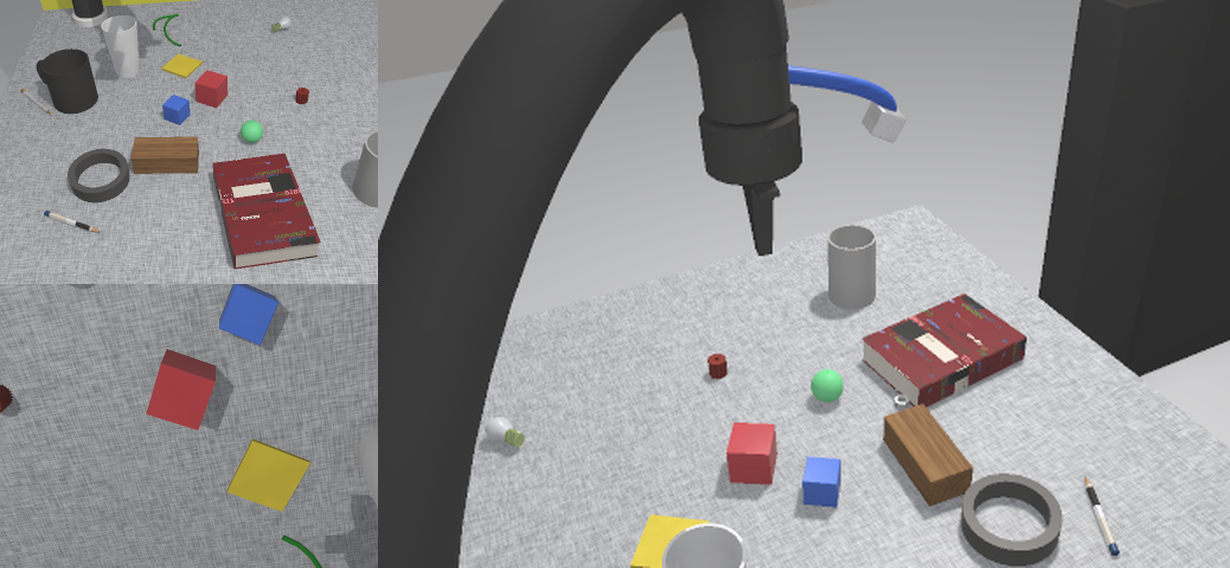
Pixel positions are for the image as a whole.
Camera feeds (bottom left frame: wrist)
The distance between the lens and the block @ (x=248, y=312) is 353mm.
The actual distance between the cube @ (x=182, y=389) and the block @ (x=248, y=312) is close to 81mm.
Measured from the camera, pixel (x=44, y=416) is 440mm away.
The distance of the tile @ (x=267, y=475) from pixel (x=247, y=392) is about 90mm.
In the real scene, pixel (x=15, y=414) and pixel (x=300, y=533) are separated by 318mm, point to point.
